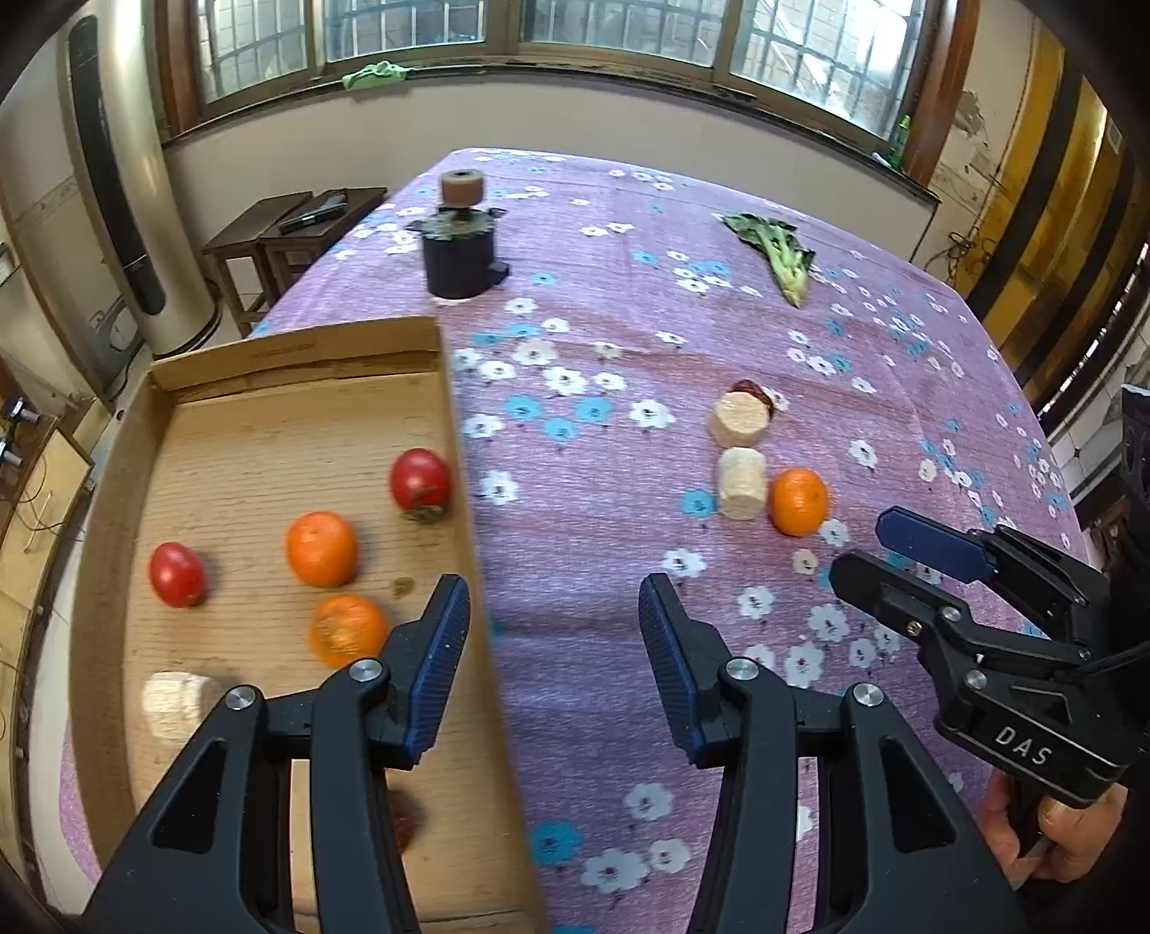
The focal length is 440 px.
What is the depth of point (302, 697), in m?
0.07
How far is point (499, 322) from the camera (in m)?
0.30
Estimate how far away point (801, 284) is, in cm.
35.0
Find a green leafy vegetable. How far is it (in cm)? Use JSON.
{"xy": [768, 235], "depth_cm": 40.8}
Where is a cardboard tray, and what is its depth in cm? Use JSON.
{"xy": [237, 439], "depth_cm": 21.2}
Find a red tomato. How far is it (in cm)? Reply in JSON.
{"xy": [421, 478], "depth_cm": 18.9}
